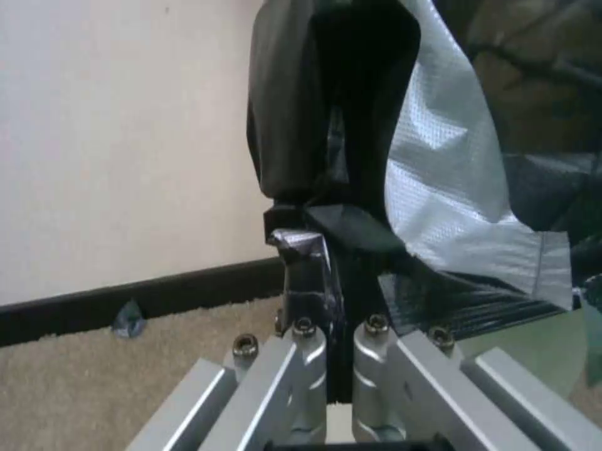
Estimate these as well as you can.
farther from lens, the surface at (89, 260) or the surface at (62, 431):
the surface at (89, 260)
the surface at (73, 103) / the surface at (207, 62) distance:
165 mm
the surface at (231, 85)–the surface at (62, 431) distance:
365 mm
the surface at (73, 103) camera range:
366 mm
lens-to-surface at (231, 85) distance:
395 mm
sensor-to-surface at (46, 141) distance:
376 mm
